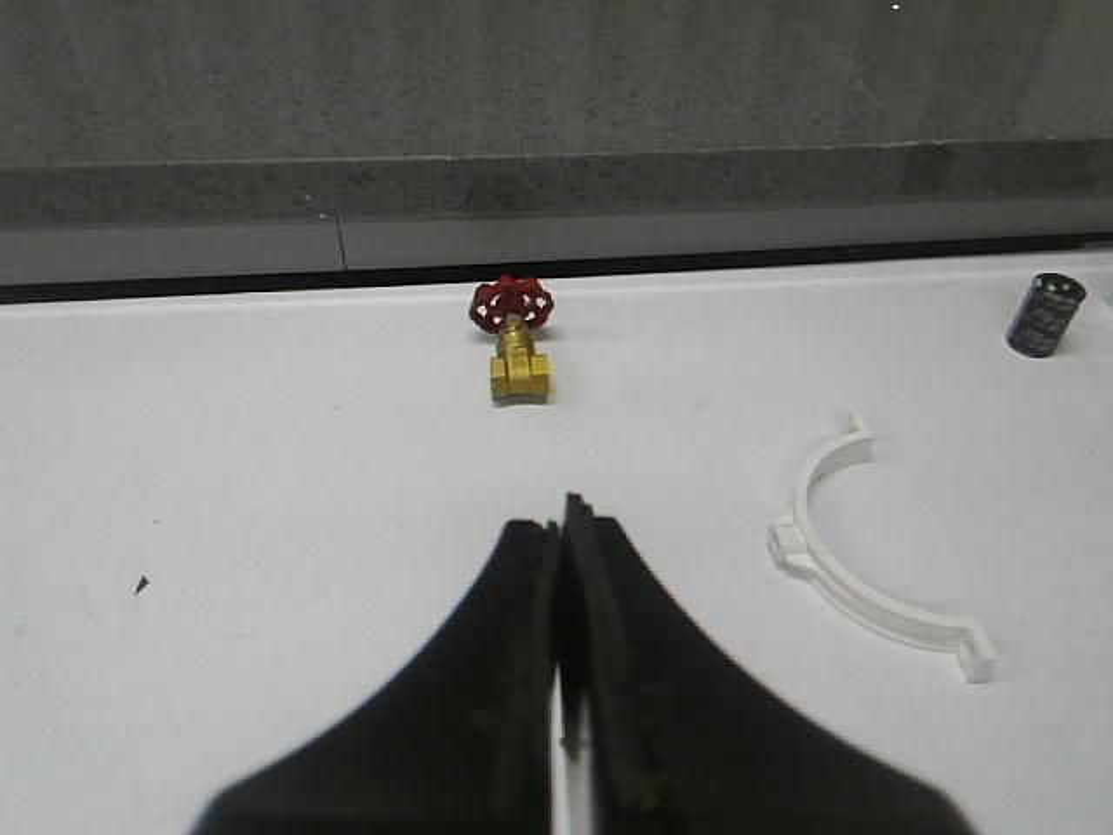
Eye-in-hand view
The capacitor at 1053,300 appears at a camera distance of 51.2 centimetres.
